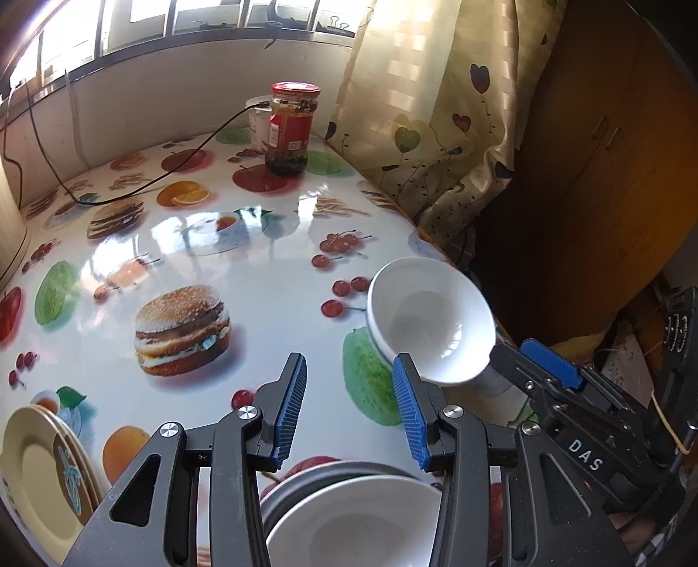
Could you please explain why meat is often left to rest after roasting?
Resting lets the juices settle back through the meat, so less is lost when it is carved.

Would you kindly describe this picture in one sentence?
Black grippers with blue pads are working over a table with a glossy food-patterned cloth, with white bowls, a stack of cream plates and a red-lidded jar on it, beside a heart-patterned curtain.

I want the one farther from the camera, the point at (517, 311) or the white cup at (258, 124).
the point at (517, 311)

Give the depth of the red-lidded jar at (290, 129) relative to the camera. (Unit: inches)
Its depth is about 12.0in.

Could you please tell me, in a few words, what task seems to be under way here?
Handling or stacking dishes

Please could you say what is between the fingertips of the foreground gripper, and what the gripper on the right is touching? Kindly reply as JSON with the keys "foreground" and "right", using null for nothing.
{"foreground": null, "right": "white bowl"}

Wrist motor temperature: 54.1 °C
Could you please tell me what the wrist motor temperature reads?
The wrist motor temperature reads 54.1 °C.

